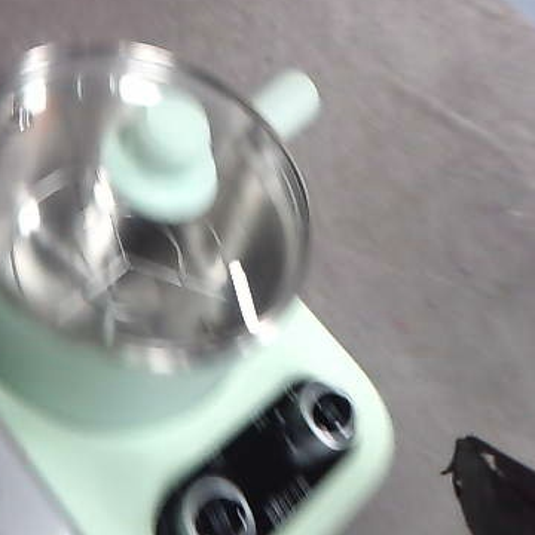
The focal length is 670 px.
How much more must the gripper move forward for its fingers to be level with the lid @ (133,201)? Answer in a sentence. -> The gripper's remaining advance to be level with the lid @ (133,201) is 15.8 centimeters.
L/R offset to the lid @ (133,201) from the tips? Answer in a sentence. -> Lining my fingers up with the lid @ (133,201) takes a sideways move of 3.8 centimeters to the left.
